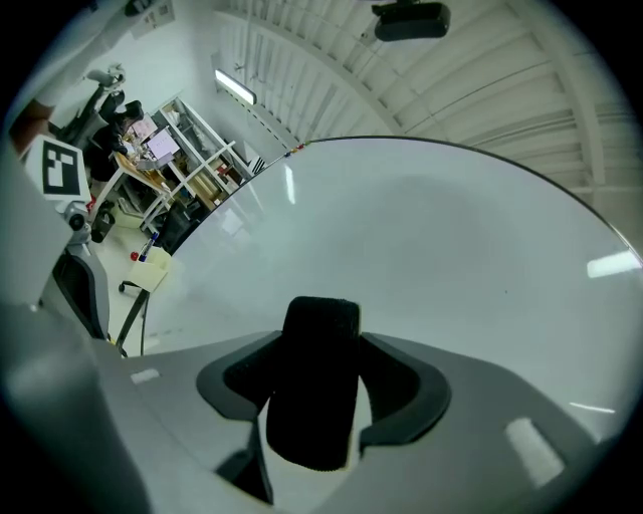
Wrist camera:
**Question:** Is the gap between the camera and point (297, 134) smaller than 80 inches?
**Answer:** No

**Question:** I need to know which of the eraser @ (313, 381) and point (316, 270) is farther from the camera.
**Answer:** Point (316, 270), it's more distant.

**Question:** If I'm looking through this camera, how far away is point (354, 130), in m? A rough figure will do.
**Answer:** It's 1.74 metres away.

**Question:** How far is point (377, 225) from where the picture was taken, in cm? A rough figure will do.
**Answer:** The camera is 19 centimetres from point (377, 225).

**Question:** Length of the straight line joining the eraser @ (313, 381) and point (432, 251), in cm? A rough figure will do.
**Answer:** About 16 centimetres, straight-line.

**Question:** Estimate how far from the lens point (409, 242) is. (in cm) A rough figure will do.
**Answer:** Maybe 16 centimetres.

